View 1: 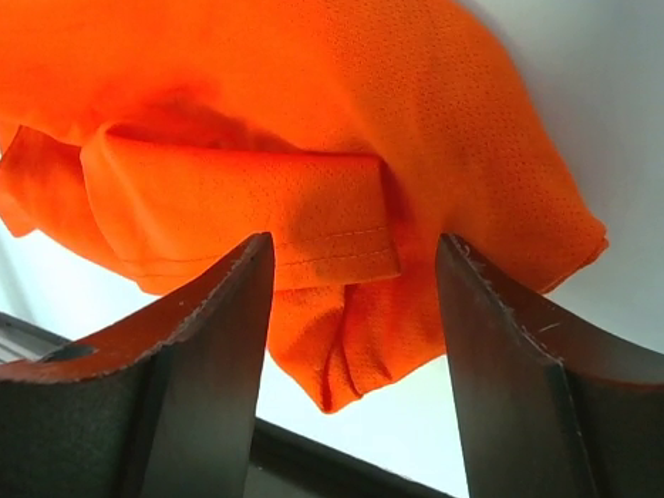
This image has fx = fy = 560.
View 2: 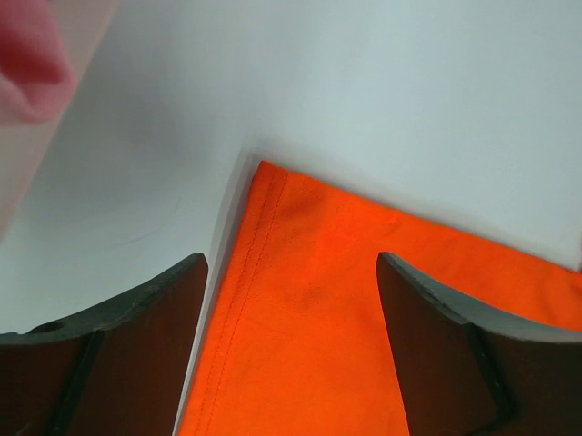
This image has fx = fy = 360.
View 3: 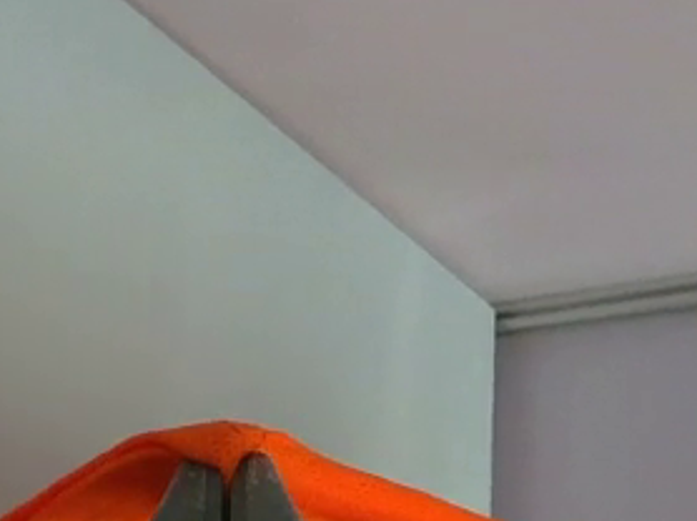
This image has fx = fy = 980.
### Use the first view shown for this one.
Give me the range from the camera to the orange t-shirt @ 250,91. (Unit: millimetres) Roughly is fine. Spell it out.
One hundred sixty-three millimetres.

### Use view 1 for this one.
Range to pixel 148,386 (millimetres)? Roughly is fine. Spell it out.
Seventy millimetres.

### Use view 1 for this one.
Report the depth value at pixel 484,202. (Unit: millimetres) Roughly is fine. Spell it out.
One hundred twenty-nine millimetres.

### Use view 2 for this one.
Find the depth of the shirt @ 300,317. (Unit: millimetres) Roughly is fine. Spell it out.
Two hundred seventeen millimetres.

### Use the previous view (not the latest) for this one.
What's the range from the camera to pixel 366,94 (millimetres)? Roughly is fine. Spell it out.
Two hundred twenty millimetres.

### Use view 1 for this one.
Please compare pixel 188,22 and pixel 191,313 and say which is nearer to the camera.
Pixel 191,313.

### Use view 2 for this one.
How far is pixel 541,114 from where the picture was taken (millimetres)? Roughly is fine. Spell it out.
Two hundred eighty-nine millimetres.

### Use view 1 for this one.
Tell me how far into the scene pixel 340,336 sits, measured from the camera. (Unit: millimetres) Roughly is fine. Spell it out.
One hundred seventy-three millimetres.

